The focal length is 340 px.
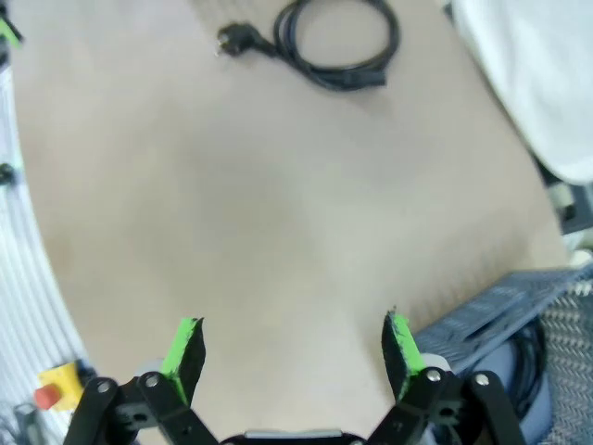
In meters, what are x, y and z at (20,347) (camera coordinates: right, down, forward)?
(-0.518, 0.221, 0.447)

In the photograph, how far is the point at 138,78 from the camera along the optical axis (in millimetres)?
341

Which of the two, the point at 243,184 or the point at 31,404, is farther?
the point at 31,404

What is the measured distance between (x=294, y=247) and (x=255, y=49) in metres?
0.230

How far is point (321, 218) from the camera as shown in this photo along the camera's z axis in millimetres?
338

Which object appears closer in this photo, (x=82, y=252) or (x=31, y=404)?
(x=82, y=252)

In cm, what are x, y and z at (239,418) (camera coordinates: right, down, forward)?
(-6.2, 20.6, 32.3)

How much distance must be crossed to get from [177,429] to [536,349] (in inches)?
16.37

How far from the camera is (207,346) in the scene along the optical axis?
0.327 meters

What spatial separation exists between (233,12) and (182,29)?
68 mm

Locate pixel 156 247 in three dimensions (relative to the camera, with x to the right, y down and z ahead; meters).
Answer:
(-0.147, 0.019, 0.330)

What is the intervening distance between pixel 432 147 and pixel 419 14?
19.5 centimetres

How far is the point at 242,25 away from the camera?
1.054 feet

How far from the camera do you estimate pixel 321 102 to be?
0.346 metres

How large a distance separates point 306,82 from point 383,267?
0.216m

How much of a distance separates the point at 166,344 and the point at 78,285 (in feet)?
0.413

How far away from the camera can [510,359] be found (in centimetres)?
33.2

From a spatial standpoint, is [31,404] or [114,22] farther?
[31,404]

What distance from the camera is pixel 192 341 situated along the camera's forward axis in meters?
0.127

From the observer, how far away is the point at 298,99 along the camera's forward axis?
1.132ft

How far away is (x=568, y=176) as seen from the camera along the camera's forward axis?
321mm
